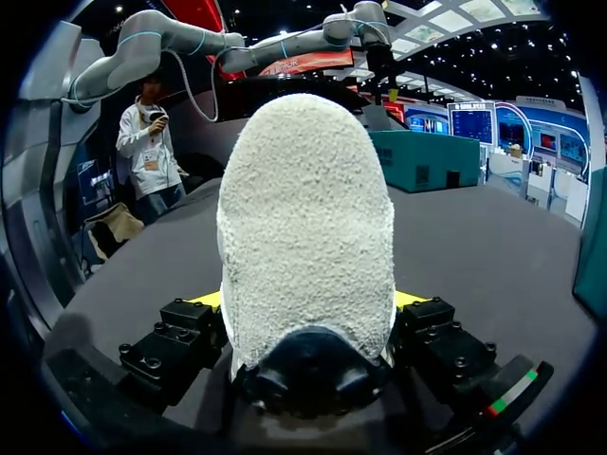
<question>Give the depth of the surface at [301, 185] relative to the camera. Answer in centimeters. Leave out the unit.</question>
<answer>6.1</answer>
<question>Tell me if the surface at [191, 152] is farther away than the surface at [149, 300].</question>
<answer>Yes.</answer>
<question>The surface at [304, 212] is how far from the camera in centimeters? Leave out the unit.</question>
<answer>6.1</answer>
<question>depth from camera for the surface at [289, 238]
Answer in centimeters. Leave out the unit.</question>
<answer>6.0</answer>
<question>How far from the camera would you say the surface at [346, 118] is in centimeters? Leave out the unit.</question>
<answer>6.4</answer>
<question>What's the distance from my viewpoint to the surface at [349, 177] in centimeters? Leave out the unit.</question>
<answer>6.3</answer>
